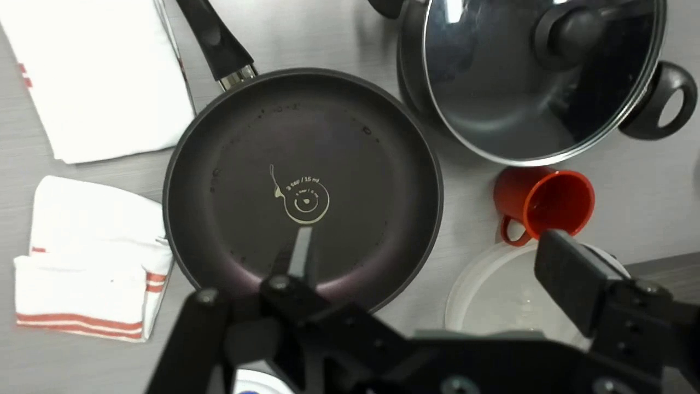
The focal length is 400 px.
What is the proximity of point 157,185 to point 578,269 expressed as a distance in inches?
17.84

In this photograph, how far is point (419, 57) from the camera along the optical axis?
358 mm

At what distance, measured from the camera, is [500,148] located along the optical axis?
43.0cm

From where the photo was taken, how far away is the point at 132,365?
0.534 meters

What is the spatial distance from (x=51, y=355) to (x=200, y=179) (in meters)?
0.311

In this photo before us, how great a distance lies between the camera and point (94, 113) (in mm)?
437

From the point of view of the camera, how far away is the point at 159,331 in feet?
1.721

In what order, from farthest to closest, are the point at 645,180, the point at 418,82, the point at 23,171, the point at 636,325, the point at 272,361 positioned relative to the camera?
the point at 645,180, the point at 23,171, the point at 418,82, the point at 272,361, the point at 636,325

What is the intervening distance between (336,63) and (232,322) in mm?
392

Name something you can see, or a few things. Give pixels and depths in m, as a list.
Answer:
- lidded pot (508, 93): 0.462 m
- counter (322, 33): 0.440 m
- striped cloth (88, 285): 0.482 m
- pan (306, 159): 0.483 m

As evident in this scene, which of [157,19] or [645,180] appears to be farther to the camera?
[645,180]

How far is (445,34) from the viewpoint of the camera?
400 mm

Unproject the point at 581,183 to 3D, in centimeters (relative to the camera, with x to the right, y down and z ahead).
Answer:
(25.7, -1.6, 44.5)

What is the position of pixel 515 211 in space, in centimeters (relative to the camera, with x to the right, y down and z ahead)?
(19.8, 1.6, 47.9)

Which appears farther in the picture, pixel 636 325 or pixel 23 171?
pixel 23 171

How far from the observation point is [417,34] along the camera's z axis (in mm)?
361

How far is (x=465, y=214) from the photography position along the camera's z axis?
536mm

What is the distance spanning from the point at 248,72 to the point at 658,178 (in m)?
0.562
